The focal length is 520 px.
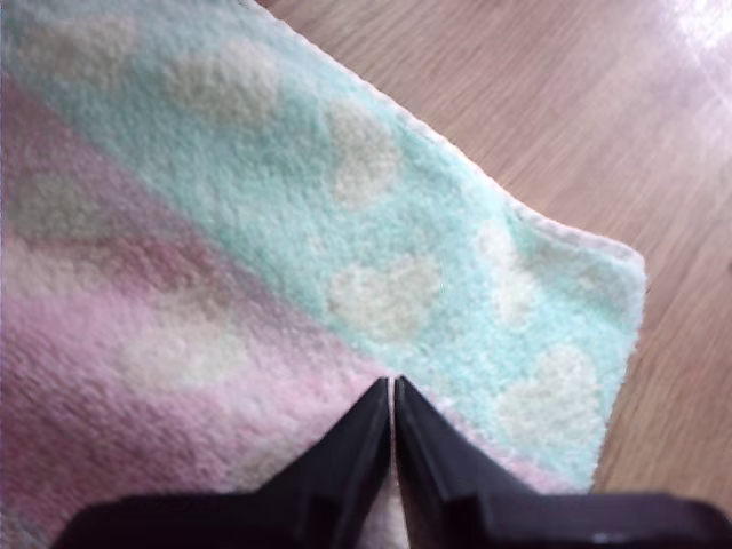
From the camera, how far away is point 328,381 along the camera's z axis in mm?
141

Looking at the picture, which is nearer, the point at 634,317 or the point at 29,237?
the point at 29,237

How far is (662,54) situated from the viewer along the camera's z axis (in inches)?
10.17

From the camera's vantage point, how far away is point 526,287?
0.173 m

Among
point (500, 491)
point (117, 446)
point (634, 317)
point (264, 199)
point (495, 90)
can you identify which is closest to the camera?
point (500, 491)

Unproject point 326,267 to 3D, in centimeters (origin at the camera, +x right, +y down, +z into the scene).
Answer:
(-1.4, -0.4, 15.2)

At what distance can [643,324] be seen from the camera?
0.197 meters

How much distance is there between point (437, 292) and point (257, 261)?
5.5 centimetres

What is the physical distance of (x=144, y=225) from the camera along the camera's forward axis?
13.6 centimetres

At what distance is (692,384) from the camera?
0.644 feet

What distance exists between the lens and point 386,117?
0.171 m

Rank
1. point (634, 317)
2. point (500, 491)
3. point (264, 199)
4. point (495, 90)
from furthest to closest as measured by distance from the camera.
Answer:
point (495, 90), point (634, 317), point (264, 199), point (500, 491)

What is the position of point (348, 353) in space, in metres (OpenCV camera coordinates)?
(-0.007, 0.021, 0.146)

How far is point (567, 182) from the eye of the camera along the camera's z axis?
0.678ft

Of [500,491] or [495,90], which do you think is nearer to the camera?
[500,491]

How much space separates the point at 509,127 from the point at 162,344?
0.495ft

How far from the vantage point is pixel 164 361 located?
127 mm

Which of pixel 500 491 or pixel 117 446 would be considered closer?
pixel 500 491

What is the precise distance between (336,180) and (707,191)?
0.180m

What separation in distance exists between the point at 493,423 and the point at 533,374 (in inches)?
0.82

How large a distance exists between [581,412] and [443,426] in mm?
76

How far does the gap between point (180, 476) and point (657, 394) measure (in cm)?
16.3

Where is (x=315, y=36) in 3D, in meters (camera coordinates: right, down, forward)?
(-0.021, -0.087, 0.185)
